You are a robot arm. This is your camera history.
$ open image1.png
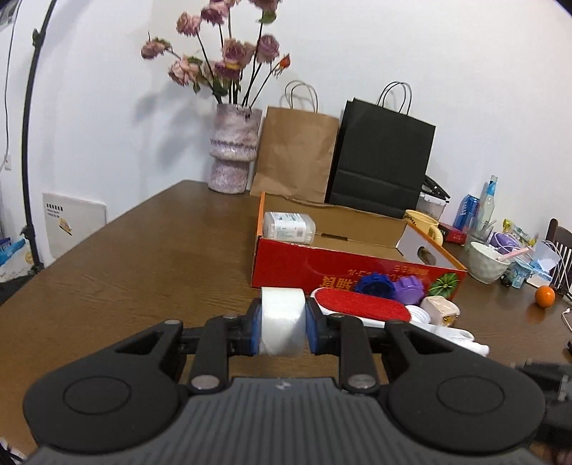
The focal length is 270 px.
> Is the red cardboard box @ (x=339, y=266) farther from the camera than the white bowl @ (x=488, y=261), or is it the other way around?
the white bowl
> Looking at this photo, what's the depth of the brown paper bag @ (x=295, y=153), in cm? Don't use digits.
seventy centimetres
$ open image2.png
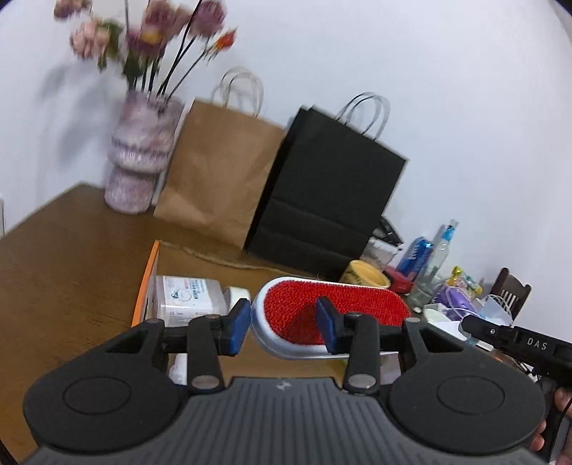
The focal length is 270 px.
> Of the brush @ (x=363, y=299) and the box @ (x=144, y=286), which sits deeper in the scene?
the box
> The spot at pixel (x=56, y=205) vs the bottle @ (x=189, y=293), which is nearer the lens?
the bottle @ (x=189, y=293)
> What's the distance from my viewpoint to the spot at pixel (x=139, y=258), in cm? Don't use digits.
thirty-seven centimetres
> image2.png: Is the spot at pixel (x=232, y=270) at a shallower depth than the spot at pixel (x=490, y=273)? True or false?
true
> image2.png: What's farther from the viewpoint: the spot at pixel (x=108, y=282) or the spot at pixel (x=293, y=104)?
the spot at pixel (x=293, y=104)
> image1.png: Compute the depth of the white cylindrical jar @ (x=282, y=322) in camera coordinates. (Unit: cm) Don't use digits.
thirteen centimetres
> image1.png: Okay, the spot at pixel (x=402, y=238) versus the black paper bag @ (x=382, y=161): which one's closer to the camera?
the spot at pixel (x=402, y=238)
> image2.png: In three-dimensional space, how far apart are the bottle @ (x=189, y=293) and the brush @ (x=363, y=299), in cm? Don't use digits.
twenty-one centimetres
